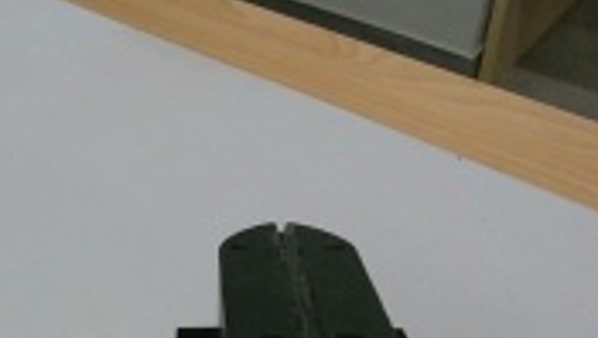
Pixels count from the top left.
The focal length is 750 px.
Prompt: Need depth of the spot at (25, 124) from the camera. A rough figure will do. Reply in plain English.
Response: The estimated depth of the spot at (25, 124) from the camera is 14 inches.

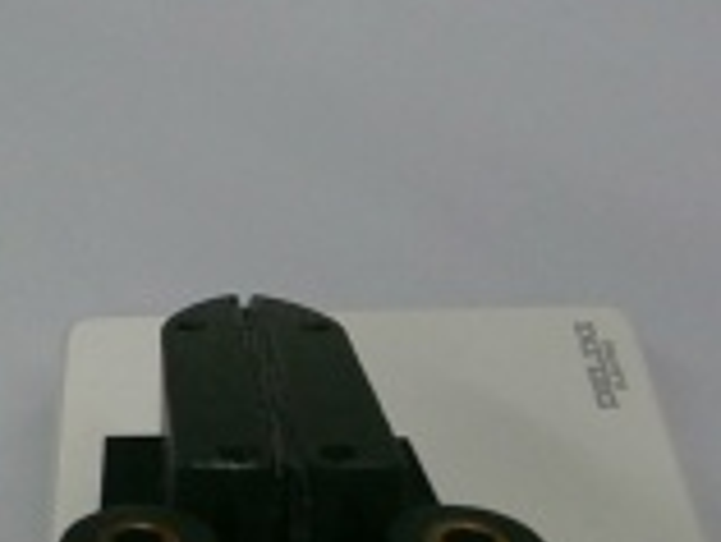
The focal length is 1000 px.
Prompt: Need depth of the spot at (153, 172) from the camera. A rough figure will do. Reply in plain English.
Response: The estimated depth of the spot at (153, 172) from the camera is 8 inches.

